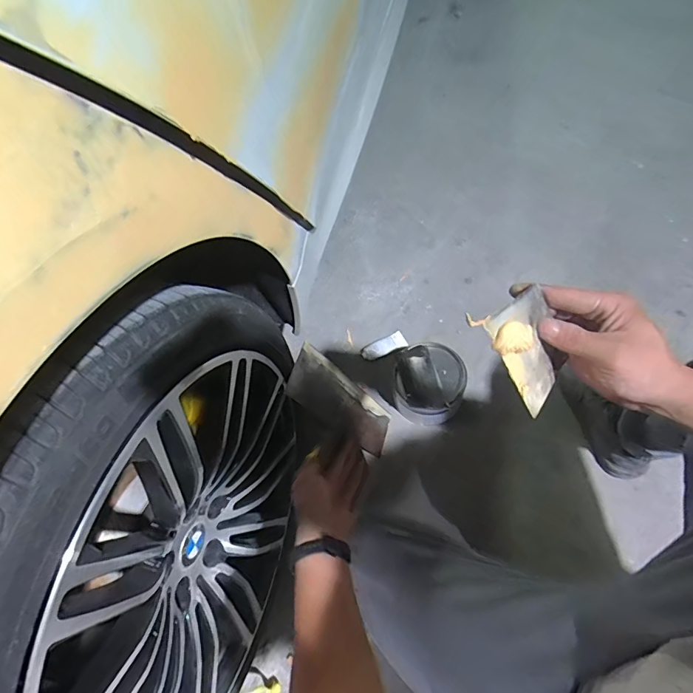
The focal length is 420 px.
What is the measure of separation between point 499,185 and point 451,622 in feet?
3.41

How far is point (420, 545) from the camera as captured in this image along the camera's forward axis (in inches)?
22.43

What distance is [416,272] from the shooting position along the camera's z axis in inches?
42.14

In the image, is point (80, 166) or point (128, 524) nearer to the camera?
point (80, 166)

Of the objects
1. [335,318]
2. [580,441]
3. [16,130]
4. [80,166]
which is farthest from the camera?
[335,318]

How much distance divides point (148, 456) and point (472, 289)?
0.85m

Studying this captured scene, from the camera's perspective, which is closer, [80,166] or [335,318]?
[80,166]

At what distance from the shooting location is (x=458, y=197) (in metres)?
1.16

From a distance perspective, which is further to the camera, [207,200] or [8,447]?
[207,200]

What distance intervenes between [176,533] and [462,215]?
1038 mm

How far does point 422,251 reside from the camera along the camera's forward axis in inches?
43.25

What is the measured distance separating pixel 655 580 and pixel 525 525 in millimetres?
337

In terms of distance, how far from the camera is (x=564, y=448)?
848mm

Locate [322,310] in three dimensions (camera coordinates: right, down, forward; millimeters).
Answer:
(-60, -89, 1038)

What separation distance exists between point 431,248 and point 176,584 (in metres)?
0.91

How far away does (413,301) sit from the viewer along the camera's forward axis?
1.04m

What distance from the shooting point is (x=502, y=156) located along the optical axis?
1.10m

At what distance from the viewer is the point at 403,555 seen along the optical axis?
0.55 m

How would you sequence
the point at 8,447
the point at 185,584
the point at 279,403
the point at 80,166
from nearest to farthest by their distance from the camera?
the point at 80,166 → the point at 8,447 → the point at 185,584 → the point at 279,403

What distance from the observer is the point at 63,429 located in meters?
0.30

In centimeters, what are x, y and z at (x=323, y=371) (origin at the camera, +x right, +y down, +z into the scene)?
(-4.0, 4.5, 74.0)

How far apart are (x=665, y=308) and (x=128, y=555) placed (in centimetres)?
118.2

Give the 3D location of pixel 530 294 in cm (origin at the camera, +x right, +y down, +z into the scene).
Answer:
(15.2, -4.3, 34.2)
